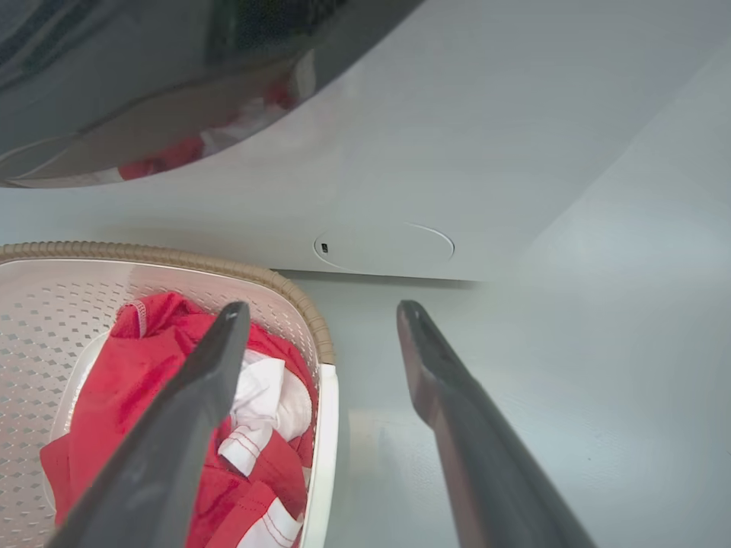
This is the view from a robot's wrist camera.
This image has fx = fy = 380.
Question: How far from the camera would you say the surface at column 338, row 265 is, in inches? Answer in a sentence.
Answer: The range from the camera to the surface at column 338, row 265 is 12.9 in.

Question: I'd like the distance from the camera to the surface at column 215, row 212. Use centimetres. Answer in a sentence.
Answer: The depth of the surface at column 215, row 212 is 25.3 cm.

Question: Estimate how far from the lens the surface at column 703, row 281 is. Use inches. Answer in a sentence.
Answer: Looking through the camera, the surface at column 703, row 281 is about 15.2 in away.

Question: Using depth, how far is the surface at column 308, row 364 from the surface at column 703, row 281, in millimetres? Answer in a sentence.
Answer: Going straight from the surface at column 308, row 364 to the surface at column 703, row 281 covers 400 mm.

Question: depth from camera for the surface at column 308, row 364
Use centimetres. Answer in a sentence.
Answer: The range from the camera to the surface at column 308, row 364 is 26.3 cm.

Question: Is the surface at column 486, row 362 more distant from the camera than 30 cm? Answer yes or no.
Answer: yes

